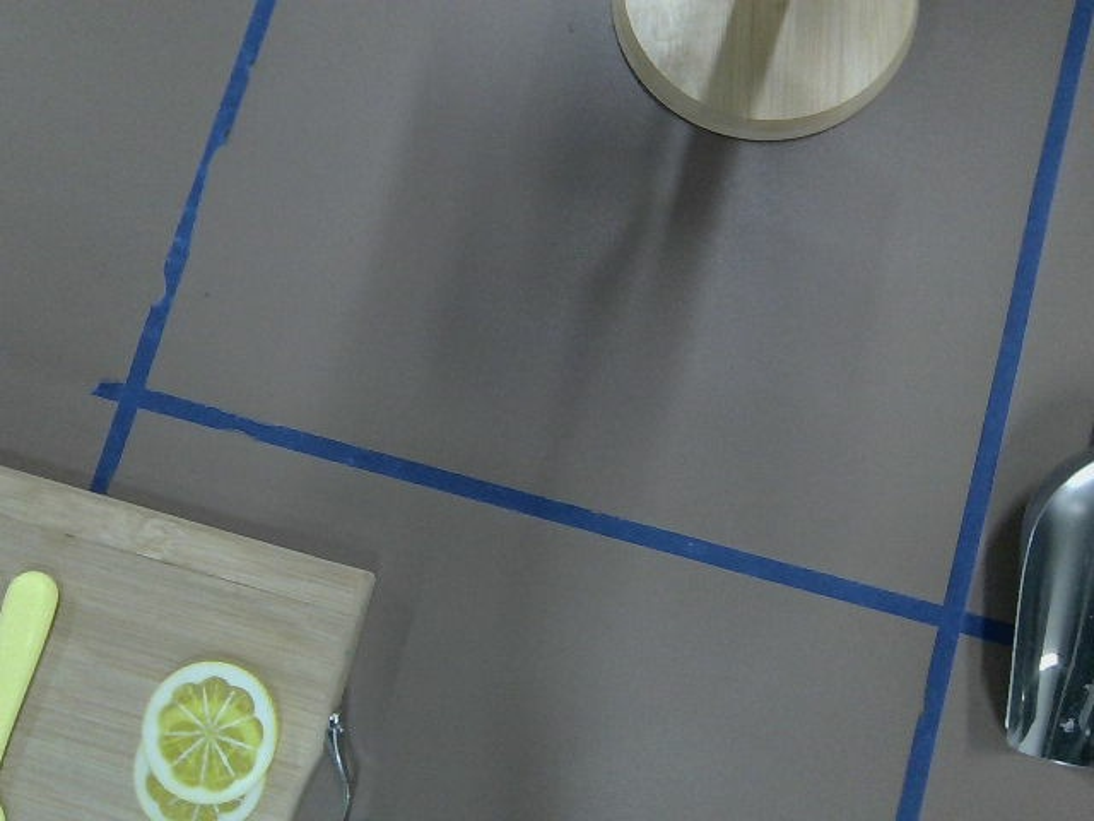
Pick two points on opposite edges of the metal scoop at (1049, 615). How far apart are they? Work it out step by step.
Physical span ≈ 12.5 cm
Edges: (1049, 474), (1049, 758)
Span in pixels = 758 - 474 = 284 px
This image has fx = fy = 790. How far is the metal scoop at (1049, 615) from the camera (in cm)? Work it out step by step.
Depth = focal length * physical span / span in pixels = 790 * 12.5 / 284 = 34.8 cm
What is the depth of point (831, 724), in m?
0.357
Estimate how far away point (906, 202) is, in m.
0.384
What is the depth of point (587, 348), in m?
0.379
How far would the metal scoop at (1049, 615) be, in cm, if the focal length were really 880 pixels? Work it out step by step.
Depth = focal length * physical span / span in pixels = 880 * 12.5 / 284 = 38.7 cm
